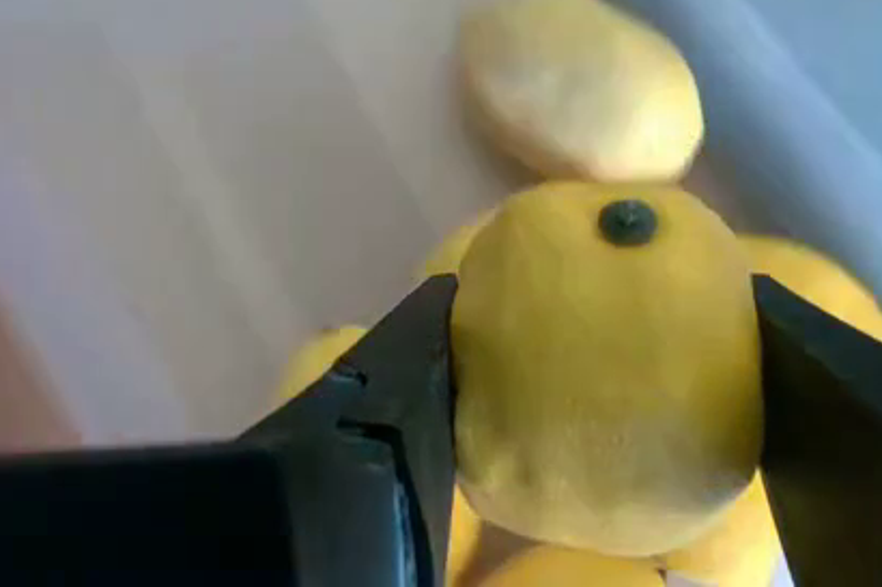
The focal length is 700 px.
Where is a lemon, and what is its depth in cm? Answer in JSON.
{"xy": [584, 95], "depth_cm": 19.2}
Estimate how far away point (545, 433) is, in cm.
8.5
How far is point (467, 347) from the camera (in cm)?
9.0
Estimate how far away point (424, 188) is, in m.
0.225
